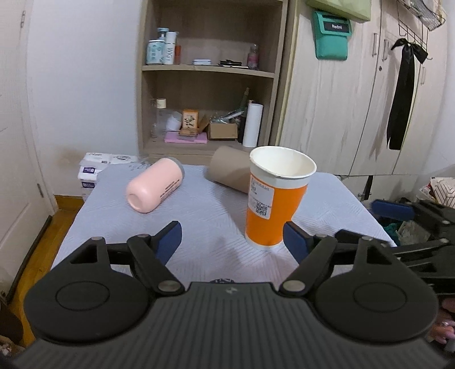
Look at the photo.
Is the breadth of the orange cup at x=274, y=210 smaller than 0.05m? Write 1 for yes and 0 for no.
0

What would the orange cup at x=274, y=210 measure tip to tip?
The estimate for the length of the orange cup at x=274, y=210 is 0.138m.

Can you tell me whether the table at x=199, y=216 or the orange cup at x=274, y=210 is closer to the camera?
Of the table at x=199, y=216 and the orange cup at x=274, y=210, the lower depth value goes to the orange cup.

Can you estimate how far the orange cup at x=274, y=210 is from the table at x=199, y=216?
A straight line from the table at x=199, y=216 to the orange cup at x=274, y=210 would be 0.145m long.

